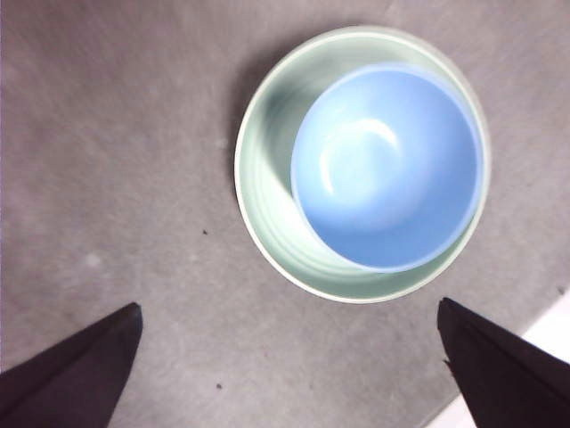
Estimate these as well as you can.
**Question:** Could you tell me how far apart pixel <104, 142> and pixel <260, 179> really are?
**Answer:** Somewhere around 11.4 centimeters.

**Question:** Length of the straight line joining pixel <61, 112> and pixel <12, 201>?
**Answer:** Roughly 7.1 centimeters.

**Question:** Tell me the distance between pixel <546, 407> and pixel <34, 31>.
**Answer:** They're about 33.9 centimeters apart.

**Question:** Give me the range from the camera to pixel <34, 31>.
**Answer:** Around 27.5 centimeters.

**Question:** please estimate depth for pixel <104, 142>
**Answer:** Pixel <104, 142> sits about 29.0 centimeters away.

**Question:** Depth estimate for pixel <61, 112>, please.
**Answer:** Somewhere near 28.3 centimeters.

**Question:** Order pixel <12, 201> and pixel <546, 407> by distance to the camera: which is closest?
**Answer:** I'd say pixel <546, 407>.

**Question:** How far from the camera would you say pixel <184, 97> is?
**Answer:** Around 29.8 centimeters.

